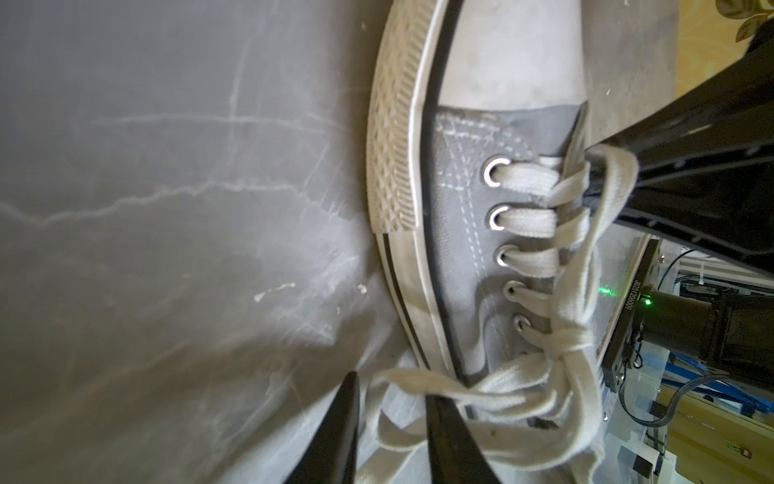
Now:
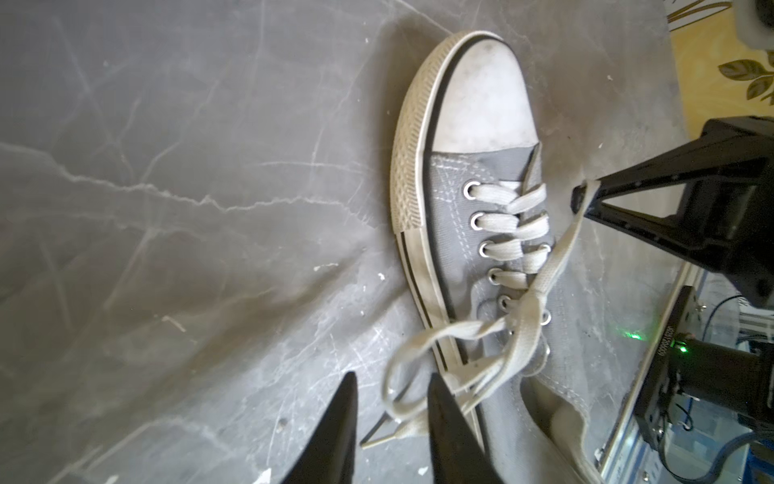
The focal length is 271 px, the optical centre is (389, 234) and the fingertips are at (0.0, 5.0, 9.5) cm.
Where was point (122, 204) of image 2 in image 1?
out of view
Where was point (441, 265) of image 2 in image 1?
[443, 285]
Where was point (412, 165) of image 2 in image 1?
[404, 129]
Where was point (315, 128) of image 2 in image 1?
[231, 50]
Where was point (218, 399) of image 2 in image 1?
out of view
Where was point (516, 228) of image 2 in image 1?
[554, 229]
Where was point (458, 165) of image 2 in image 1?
[480, 131]
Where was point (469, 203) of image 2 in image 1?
[490, 191]
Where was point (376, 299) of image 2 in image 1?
[354, 321]
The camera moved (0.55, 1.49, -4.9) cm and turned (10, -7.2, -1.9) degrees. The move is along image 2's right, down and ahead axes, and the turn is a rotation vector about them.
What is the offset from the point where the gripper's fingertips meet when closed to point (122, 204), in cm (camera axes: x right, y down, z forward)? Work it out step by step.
In image 1: out of view, so can't triangulate
Depth ≈ 9.5 cm
Right of the camera = (x - centre x) * depth / focal length = (122 - 389) * 9.5 / 271 = -9.4 cm
Down from the camera = (y - centre y) * depth / focal length = (204 - 234) * 9.5 / 271 = -1.1 cm
From the fingertips = (right, down, depth) - fingertips = (-9.4, -1.1, 9.5) - (0.0, 5.0, 9.5) = (-9.4, -6.1, 0.0) cm
Between the fingers? no
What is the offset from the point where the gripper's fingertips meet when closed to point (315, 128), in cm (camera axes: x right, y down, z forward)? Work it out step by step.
In image 1: (231, 50)
Lens distortion: small
Corrected for the turn = (231, 50) rotated by (-10, 7.2, 1.9) degrees = (290, 117)
Shift in x = 290 - 315 = -25 px
Pixels from centre = 290 - 389 = -99 px
Depth = (focal length * move right - pixels from centre * move ahead) / shift = (271 * 0.55 - (-99) * (-4.9)) / (-25) = (149.05 - 485.1) / (-25) = -336.05 / (-25) = 13.4 cm
Right of the camera ≈ -3.7 cm
Down from the camera ≈ -4.9 cm
From the fingertips = (right, down, depth) - fingertips = (-3.7, -4.9, 13.4) - (0.0, 5.0, 9.5) = (-3.7, -9.9, 3.9) cm
Between the fingers? no
